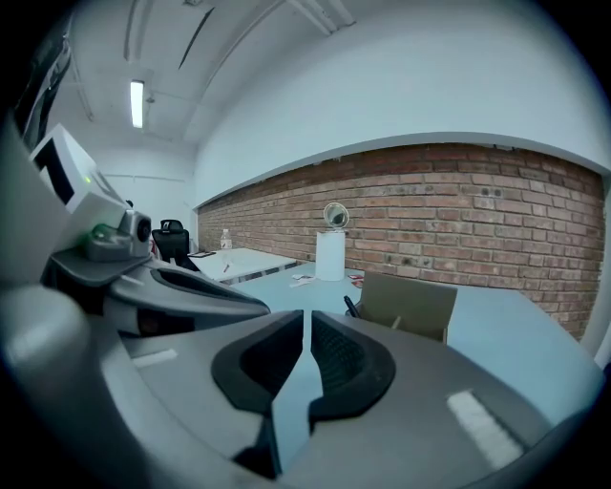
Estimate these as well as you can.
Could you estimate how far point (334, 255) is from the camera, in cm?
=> Roughly 59.5 centimeters
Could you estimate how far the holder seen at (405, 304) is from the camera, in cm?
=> Roughly 19.1 centimeters
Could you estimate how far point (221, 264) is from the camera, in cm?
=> Roughly 81.5 centimeters
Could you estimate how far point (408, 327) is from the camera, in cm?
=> Roughly 18.0 centimeters
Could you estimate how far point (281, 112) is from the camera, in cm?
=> Roughly 88.1 centimeters
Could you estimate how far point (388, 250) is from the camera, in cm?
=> Roughly 65.5 centimeters
